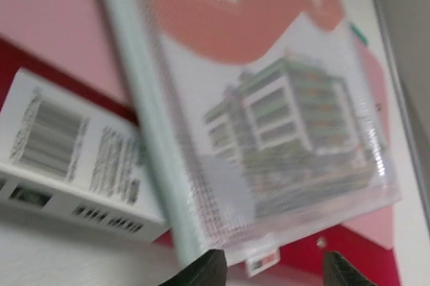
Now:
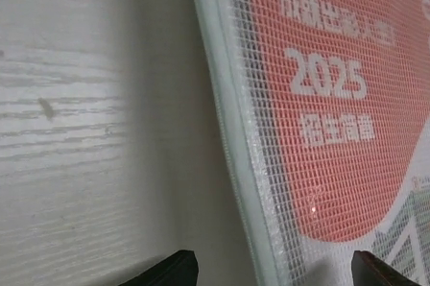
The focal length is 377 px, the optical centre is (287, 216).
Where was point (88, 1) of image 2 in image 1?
out of view
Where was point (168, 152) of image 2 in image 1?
out of view
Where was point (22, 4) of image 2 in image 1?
out of view
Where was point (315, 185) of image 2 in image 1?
moved
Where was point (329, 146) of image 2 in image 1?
moved
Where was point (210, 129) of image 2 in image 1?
out of view
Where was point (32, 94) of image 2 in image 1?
out of view
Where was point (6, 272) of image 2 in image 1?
out of view
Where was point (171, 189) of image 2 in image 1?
out of view
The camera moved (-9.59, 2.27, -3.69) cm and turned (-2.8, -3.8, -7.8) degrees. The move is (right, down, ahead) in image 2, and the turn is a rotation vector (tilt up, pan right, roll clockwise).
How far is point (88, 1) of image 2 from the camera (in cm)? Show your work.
In image 1: out of view, so can't triangulate
Depth ≈ 13.5 cm
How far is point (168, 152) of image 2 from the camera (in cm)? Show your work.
In image 1: out of view, so can't triangulate
Depth ≈ 15.8 cm
